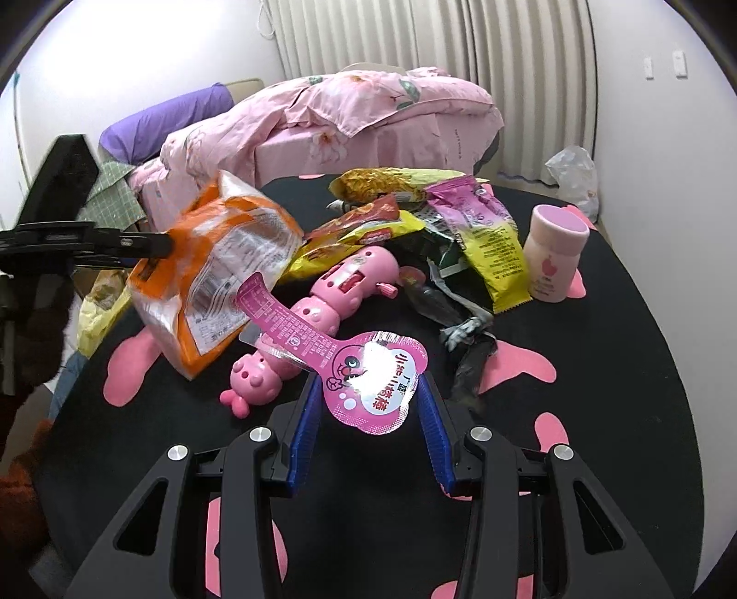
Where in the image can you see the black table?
[622, 369]

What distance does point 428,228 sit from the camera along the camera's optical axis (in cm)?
22.2

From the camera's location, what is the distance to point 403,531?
101mm

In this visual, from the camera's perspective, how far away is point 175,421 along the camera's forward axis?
0.467 feet

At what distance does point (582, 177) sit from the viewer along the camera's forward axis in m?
1.17

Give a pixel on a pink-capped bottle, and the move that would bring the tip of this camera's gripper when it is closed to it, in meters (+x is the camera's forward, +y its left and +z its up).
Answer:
[553,258], offset (0.053, -0.140, 0.076)

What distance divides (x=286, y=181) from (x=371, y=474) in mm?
464

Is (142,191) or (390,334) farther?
(142,191)

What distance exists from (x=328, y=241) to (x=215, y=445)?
0.511ft

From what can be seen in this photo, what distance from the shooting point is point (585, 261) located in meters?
0.24

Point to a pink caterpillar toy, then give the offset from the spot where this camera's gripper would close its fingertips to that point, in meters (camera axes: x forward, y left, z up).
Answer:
[332, 300], offset (0.043, 0.023, 0.042)

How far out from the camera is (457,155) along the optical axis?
67.6 centimetres

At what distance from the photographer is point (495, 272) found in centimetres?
19.3

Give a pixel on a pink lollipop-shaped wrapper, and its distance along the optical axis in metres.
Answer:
(369, 373), 0.114 metres

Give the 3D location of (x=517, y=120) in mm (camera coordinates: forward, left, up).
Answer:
(1507, -1076, 1370)

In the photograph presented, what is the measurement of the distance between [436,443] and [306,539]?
86 mm

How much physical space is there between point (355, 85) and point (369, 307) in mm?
464

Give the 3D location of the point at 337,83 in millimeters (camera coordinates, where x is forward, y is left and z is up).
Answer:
(424, 60, 441)

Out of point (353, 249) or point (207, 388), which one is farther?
point (353, 249)

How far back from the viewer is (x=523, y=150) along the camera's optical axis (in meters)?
1.64

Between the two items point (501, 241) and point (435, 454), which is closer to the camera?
point (435, 454)

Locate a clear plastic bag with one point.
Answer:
(571,175)
